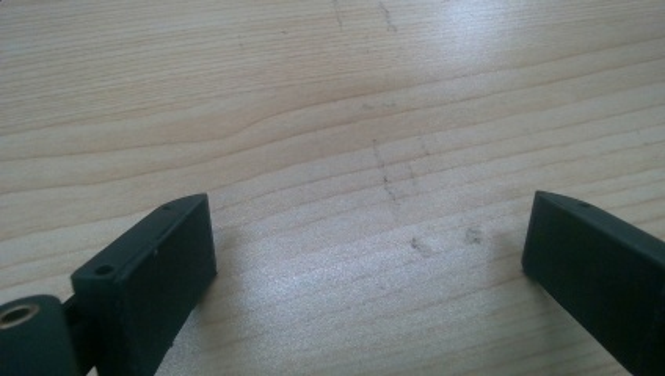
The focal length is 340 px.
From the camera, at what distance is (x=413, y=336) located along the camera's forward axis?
0.093 meters

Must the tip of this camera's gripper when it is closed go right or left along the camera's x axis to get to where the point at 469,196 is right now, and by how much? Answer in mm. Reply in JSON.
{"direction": "right", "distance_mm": 36}

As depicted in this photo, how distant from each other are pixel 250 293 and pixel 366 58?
10.1cm

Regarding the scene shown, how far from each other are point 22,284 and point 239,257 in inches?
2.48

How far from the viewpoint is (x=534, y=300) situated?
0.321ft

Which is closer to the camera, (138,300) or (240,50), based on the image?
(138,300)

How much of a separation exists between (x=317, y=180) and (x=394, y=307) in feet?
0.153

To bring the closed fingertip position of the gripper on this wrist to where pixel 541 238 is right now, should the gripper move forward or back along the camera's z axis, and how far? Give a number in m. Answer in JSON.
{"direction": "back", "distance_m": 0.032}

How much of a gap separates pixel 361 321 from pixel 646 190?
106 millimetres

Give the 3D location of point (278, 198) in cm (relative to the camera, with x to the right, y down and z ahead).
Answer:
(-1.8, 0.3, 11.2)

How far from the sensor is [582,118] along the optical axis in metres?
0.127

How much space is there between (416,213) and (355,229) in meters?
0.021

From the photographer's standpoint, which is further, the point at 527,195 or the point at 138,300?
the point at 527,195

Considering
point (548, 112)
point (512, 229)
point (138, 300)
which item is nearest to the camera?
point (138, 300)

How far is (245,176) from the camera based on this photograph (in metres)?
0.116

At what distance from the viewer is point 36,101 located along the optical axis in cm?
12.9

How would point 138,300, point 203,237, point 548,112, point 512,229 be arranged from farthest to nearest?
point 548,112, point 512,229, point 203,237, point 138,300

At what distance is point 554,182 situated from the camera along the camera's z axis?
0.115 metres

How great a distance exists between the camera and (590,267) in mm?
69

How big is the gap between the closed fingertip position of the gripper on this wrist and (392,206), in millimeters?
10

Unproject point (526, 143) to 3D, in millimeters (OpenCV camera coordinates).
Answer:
(70, -16, 122)

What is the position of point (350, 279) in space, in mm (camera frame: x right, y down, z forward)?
(5, 27, 100)

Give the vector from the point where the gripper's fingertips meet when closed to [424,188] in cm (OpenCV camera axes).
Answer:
(2.1, -0.7, 0.0)

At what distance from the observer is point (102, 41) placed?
0.144 metres

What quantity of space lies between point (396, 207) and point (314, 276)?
0.112 feet

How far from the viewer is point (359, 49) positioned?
0.465 feet

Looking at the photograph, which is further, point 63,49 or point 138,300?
point 63,49
